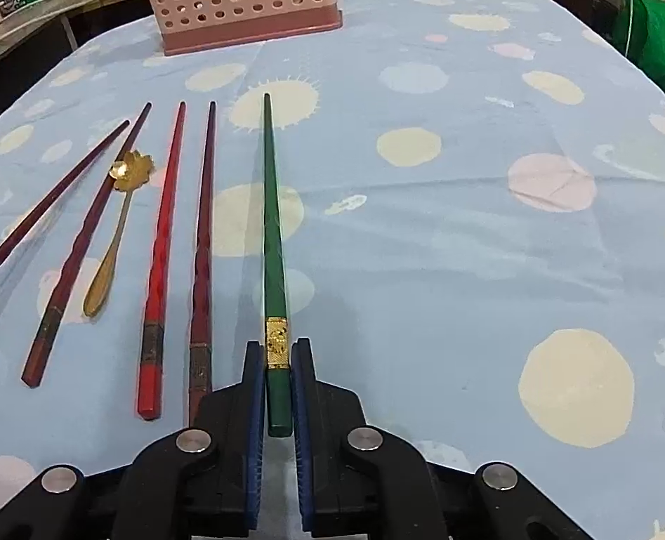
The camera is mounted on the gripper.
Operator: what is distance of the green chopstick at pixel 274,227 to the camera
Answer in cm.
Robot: approximately 17.4 cm
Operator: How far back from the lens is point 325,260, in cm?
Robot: approximately 18.2 cm
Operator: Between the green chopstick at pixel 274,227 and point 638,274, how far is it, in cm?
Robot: approximately 16.1 cm
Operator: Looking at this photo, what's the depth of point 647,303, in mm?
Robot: approximately 148 mm
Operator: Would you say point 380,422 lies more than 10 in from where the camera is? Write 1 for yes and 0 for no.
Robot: 0
